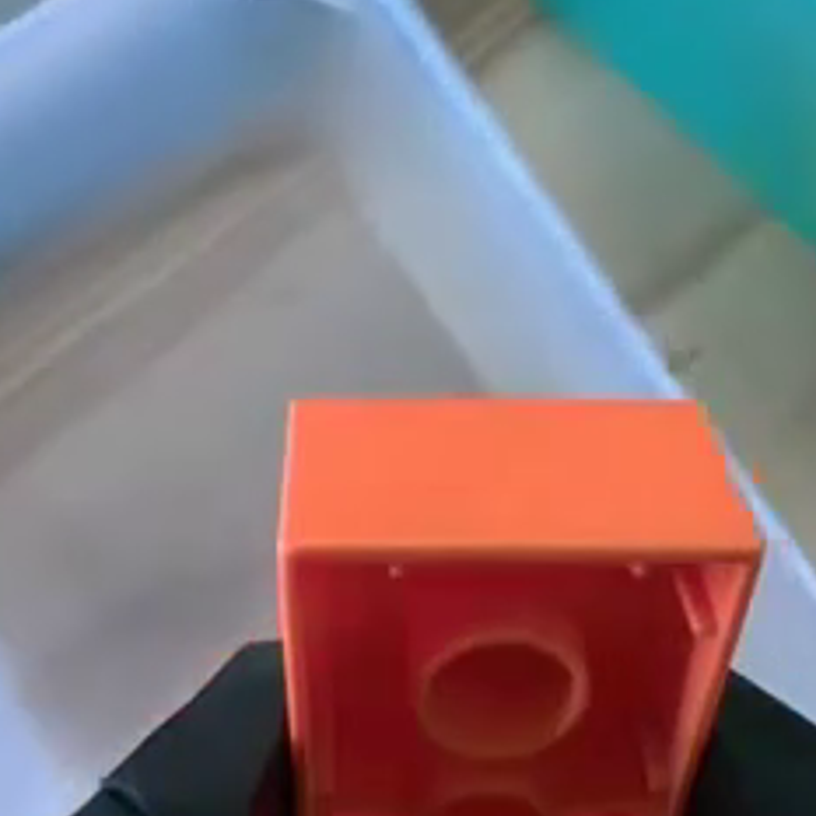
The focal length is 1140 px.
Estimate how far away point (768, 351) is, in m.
0.234
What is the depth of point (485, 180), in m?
0.182
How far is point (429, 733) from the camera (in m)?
0.084
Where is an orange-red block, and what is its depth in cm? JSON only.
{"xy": [520, 534], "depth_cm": 7.5}
